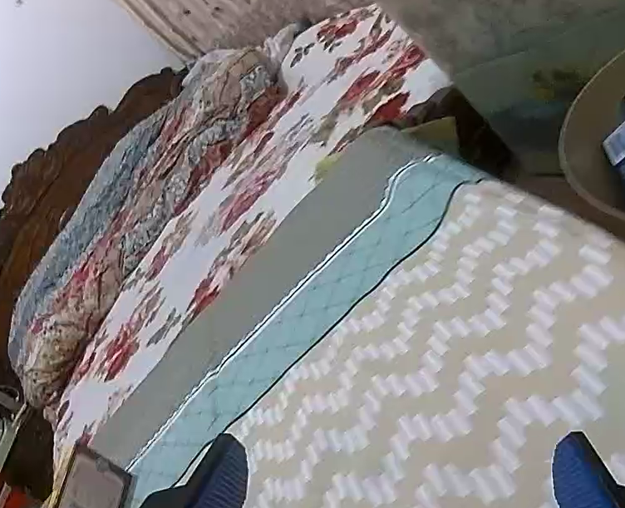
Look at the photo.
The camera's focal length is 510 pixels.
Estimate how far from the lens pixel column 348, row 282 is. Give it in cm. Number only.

35

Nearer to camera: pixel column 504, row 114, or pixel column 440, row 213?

pixel column 440, row 213

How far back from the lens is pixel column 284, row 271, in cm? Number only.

45

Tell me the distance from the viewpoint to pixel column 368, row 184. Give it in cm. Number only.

44

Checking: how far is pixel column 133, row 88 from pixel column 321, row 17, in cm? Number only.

116

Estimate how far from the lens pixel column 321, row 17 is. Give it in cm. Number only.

163

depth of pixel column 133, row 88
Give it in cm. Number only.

234

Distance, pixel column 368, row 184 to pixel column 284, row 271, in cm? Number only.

10

